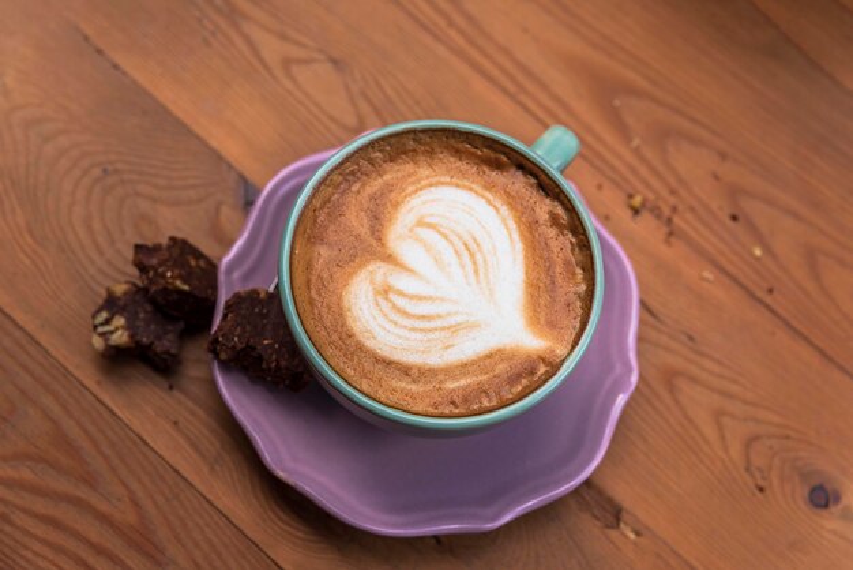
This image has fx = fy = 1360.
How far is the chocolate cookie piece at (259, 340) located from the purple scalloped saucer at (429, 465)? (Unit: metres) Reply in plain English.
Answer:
Going straight from the chocolate cookie piece at (259, 340) to the purple scalloped saucer at (429, 465) covers 0.078 m.
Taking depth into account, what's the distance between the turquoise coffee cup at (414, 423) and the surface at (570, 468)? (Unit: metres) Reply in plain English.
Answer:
The direct distance between the turquoise coffee cup at (414, 423) and the surface at (570, 468) works out to 0.080 m.
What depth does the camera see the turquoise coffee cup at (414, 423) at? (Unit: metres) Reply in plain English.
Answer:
In camera coordinates, the turquoise coffee cup at (414, 423) has a depth of 0.445 m.
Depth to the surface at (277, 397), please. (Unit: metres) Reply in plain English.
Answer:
The surface at (277, 397) appears at a camera distance of 0.490 m.
